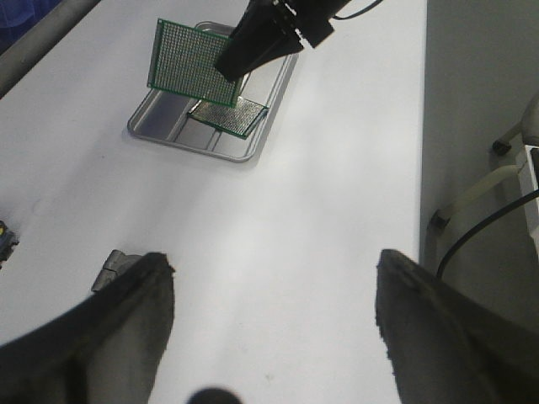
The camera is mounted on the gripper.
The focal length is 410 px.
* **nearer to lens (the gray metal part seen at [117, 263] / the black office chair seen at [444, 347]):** the black office chair
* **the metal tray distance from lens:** 479 mm
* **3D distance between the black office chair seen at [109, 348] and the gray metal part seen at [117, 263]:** 299 mm
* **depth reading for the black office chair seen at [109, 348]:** 76 mm
